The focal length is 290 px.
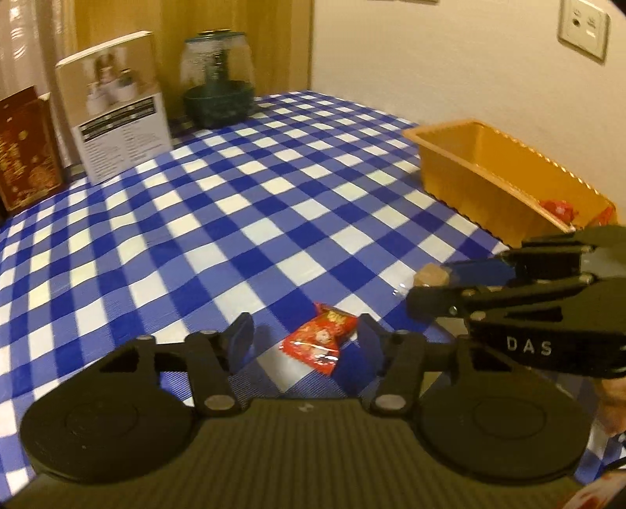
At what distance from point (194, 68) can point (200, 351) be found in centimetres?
44.4

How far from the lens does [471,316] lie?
10.7cm

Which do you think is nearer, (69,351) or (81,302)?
(69,351)

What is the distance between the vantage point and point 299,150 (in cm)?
38.2

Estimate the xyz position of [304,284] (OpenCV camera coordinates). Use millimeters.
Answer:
(0, 27, 213)

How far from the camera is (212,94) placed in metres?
0.40

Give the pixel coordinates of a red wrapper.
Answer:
(558, 209)

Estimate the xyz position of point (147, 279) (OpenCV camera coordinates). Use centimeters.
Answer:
(-12.7, 2.6, 21.2)

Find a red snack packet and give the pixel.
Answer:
[318, 339]

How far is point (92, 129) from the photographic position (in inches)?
11.23

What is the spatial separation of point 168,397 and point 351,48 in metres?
0.67

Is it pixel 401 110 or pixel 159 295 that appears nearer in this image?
pixel 159 295

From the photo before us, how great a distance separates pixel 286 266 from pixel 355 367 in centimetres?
9.5

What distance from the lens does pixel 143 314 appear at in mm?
187

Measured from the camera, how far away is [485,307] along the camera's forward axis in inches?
4.55

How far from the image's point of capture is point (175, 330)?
0.591ft

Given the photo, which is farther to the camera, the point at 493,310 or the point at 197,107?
the point at 197,107

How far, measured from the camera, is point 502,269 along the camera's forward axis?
152mm

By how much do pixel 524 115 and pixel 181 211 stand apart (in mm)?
509
